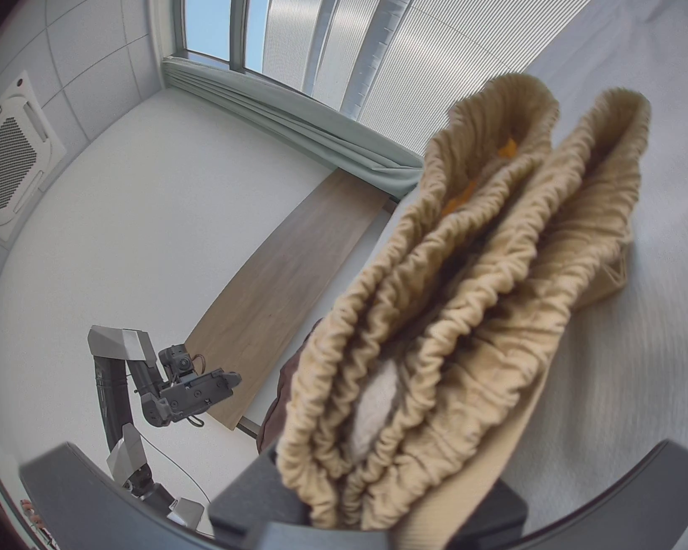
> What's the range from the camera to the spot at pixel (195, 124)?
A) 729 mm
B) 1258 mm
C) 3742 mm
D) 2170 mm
B) 1258 mm
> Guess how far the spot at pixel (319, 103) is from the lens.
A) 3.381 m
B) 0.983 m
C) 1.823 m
B) 0.983 m
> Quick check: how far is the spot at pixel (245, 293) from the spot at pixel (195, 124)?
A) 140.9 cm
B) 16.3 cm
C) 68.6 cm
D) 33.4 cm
A) 140.9 cm
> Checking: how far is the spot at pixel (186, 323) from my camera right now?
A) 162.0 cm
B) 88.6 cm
B) 88.6 cm
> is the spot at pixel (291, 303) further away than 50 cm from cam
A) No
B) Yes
B) Yes
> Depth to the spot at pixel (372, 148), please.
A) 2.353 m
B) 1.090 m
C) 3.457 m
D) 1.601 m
B) 1.090 m
